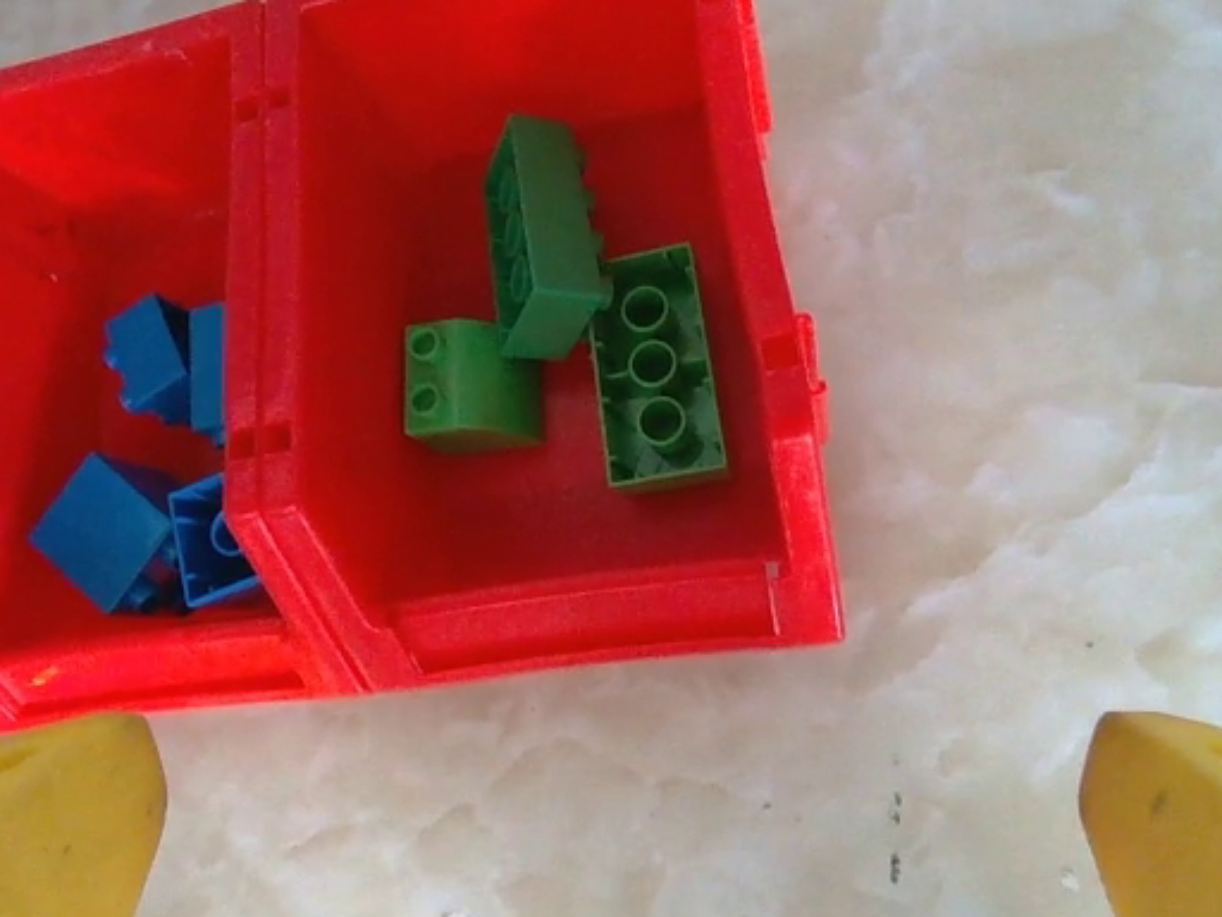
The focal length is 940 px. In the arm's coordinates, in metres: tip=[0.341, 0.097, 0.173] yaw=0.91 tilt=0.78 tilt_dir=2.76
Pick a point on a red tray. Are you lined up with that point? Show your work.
Red tray: at (574, 624)
Spot straight below the gripper: (783, 715)
Gap right in the image ≈ -0.045 m
Gap up in the image ≈ 0.022 m
Image right, in the arm's axes = (cos(yaw), sin(yaw)) = (cos(0.91), sin(0.91)) = (0.614, 0.790)
Image up, in the arm's axes = (-sin(yaw), cos(yaw)) = (-0.790, 0.614)
Move = gap right * image right + gap up * image up = -0.045 * (0.614, 0.790) + 0.022 * (-0.790, 0.614) = (-0.045, -0.022) m
Target = tip + move = (0.341, 0.097) + (-0.045, -0.022) = (0.296, 0.075) m
Length of the move = sqrt((-0.045)^2 + (-0.022)^2) = 0.050 m
Lined up (within 0.02 m)? 0.050 >= 0.02, so no
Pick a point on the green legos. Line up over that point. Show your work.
Green legos: at (554, 249)
Spot straight below the gripper: (783, 715)
Gap right in the image ≈ -0.049 m
Gap up in the image ≈ 0.117 m
Image right, in the arm's axes = (cos(yaw), sin(yaw)) = (cos(0.91), sin(0.91)) = (0.614, 0.790)
Image up, in the arm's axes = (-sin(yaw), cos(yaw)) = (-0.790, 0.614)
Move = gap right * image right + gap up * image up = -0.049 * (0.614, 0.790) + 0.117 * (-0.790, 0.614) = (-0.123, 0.033) m
Target = tip + move = (0.341, 0.097) + (-0.123, 0.033) = (0.218, 0.130) m
Length of the move = sqrt((-0.123)^2 + 0.033^2) = 0.127 m
Lined up before moving (within 0.02 m)? 0.127 >= 0.02, so no
